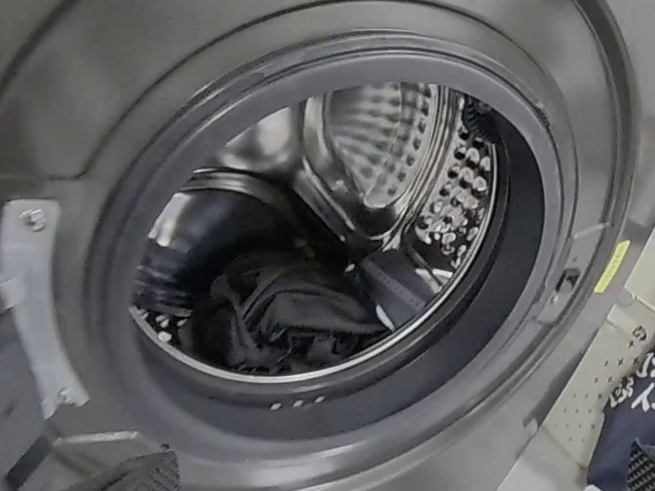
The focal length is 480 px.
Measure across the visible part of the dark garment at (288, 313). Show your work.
True span ≈ 19.0 cm
Opposite edges: (192, 313), (375, 313)
Apparent span = 375 - 192 = 183 px
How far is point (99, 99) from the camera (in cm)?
17.3
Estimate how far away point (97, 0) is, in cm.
15.3
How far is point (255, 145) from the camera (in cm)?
50.7
